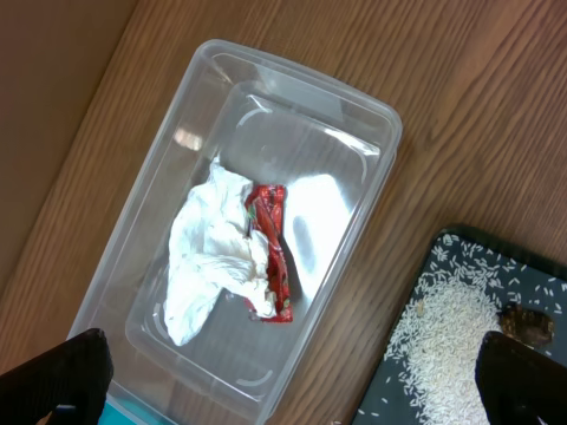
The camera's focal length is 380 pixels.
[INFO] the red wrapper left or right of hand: left
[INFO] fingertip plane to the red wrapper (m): 0.285
